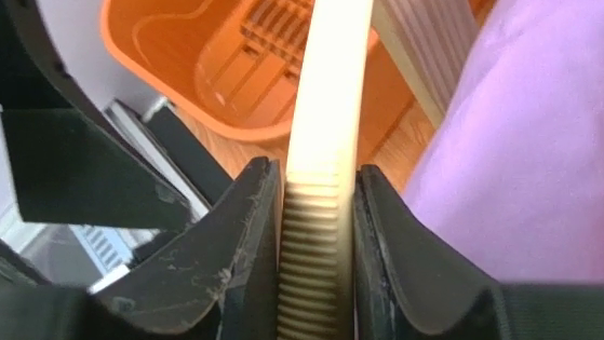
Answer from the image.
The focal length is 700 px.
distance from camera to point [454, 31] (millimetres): 338
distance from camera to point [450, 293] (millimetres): 80
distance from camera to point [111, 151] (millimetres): 273
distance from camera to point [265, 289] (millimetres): 106
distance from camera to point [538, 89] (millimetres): 202
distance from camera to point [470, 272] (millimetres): 88
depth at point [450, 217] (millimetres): 190
